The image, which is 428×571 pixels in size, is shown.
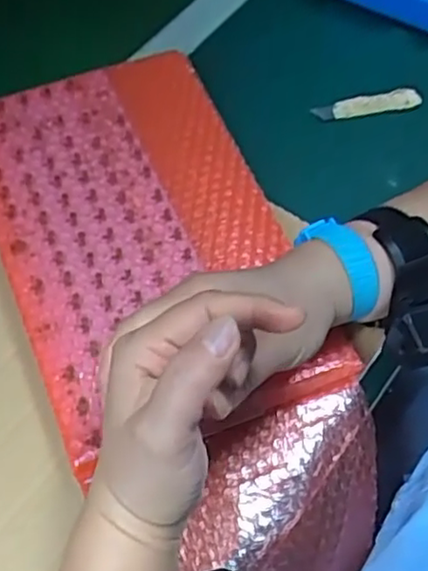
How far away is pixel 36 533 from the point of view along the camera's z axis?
0.38 meters

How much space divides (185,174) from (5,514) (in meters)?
0.26

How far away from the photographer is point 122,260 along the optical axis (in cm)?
46.1

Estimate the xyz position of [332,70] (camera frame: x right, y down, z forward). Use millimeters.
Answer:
(103, -185, 614)

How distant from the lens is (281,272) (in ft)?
1.26

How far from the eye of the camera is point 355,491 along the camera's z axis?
1.367ft

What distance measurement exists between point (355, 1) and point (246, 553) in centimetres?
51.1

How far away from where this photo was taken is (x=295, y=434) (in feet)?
1.36

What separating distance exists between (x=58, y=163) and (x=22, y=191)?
3.7 cm

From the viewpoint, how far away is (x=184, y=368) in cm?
26.5

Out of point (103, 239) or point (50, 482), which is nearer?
point (50, 482)

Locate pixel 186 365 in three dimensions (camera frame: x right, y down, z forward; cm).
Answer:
(-1.1, 3.2, 26.5)

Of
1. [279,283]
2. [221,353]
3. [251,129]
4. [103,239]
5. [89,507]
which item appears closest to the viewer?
[221,353]

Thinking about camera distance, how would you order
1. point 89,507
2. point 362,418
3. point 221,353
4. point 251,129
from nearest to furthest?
point 221,353
point 89,507
point 362,418
point 251,129

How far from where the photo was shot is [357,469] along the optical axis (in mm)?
417

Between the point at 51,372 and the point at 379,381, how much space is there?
211 millimetres

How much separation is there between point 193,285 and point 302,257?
0.08 m

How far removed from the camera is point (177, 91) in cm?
56.0

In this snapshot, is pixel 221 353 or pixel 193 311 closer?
pixel 221 353

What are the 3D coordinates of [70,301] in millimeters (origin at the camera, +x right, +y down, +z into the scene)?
(-93, 11, 442)

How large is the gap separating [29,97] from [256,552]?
1.256 ft

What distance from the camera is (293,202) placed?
2.051 feet
